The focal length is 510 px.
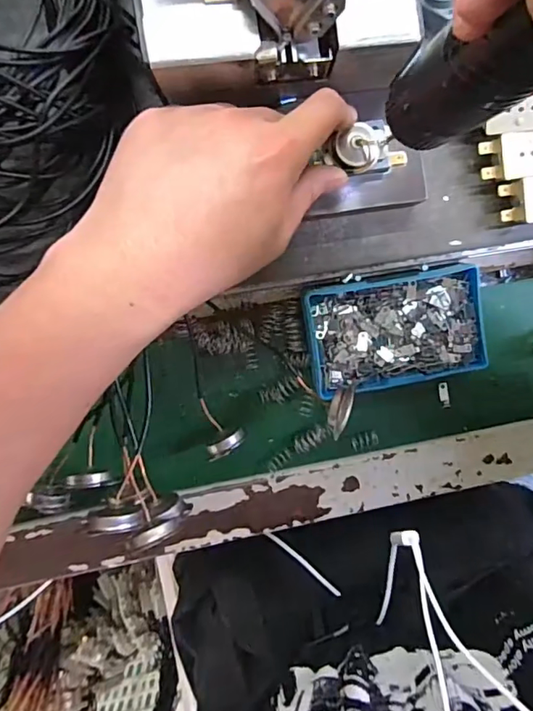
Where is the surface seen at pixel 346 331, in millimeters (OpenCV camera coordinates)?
(55, -17, 335)

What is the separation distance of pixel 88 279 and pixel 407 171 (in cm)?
18.2

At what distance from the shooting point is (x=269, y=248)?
0.764ft

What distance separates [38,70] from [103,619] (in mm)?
871

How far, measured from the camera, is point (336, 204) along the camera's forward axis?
282 millimetres

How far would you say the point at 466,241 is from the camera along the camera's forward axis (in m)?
0.312

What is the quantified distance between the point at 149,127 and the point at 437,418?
26.3 cm

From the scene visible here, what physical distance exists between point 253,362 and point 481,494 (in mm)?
215

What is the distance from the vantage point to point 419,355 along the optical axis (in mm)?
333

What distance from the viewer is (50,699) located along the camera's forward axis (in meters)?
0.854

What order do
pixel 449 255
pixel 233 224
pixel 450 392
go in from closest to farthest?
1. pixel 233 224
2. pixel 449 255
3. pixel 450 392

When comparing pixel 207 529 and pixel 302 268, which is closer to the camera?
pixel 302 268

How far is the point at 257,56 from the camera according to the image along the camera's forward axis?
0.217 meters

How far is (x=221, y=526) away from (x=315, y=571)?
7.2 centimetres

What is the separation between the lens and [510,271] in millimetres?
358

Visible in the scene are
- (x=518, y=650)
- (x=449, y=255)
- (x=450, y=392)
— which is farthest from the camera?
(x=450, y=392)

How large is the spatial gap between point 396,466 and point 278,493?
3.27 inches

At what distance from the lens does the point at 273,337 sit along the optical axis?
340 millimetres

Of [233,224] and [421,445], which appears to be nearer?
[233,224]

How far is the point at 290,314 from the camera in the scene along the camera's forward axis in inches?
13.31

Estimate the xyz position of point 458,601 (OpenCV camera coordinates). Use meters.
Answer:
(0.117, 0.145, 0.315)

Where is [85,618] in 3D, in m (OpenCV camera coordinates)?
(-0.275, 0.406, 0.903)

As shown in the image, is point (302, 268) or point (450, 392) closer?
point (302, 268)
